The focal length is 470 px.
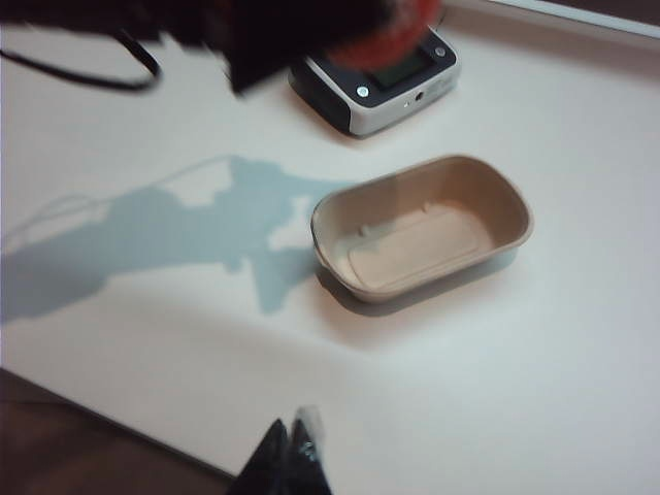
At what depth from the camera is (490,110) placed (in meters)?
0.553

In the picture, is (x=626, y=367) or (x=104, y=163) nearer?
(x=626, y=367)

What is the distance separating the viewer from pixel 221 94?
55.9cm

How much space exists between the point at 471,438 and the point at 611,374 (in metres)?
0.129

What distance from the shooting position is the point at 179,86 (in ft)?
1.857

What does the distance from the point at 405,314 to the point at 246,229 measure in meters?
0.169

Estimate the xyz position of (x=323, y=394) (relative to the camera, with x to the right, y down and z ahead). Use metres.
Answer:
(-0.010, 0.115, 0.362)

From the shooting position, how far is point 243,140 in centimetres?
51.7

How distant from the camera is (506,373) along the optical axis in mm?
376

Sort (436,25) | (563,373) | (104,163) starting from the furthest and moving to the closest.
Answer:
(436,25)
(104,163)
(563,373)

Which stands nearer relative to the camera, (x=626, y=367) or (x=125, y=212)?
(x=626, y=367)

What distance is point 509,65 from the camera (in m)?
0.604

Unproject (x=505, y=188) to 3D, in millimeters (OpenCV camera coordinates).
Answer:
(155, -53, 428)

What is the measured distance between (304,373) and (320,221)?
0.415 feet

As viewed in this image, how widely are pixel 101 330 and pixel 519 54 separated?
586 millimetres

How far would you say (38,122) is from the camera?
0.525 meters

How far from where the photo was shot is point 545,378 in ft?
1.227

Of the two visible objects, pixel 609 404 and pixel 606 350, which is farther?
pixel 606 350

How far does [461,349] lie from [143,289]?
0.275 meters

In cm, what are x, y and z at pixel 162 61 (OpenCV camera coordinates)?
(-21.8, -23.2, 59.1)

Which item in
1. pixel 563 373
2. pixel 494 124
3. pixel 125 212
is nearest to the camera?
pixel 563 373

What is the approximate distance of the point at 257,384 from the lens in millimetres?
366

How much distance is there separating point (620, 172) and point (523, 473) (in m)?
0.339
